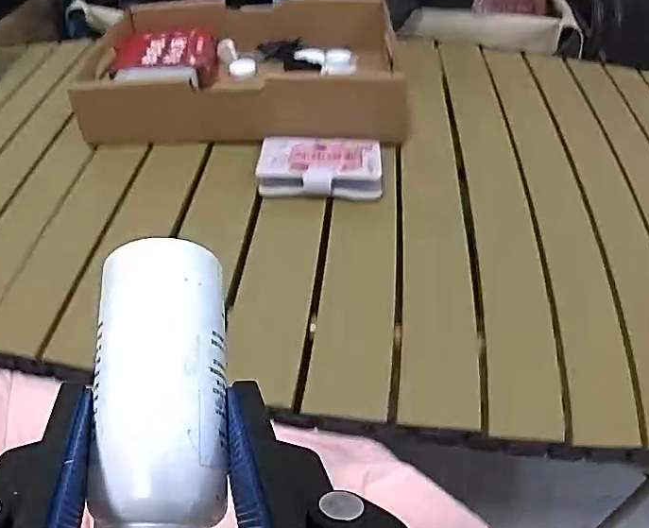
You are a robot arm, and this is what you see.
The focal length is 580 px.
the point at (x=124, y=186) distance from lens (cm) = 48.1
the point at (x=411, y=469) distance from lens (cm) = 30.2
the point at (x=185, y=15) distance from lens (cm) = 62.3
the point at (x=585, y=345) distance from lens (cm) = 37.6
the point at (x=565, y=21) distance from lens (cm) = 70.5
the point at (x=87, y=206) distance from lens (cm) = 46.3
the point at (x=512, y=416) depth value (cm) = 34.1
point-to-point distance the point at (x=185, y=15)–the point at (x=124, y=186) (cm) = 26.5
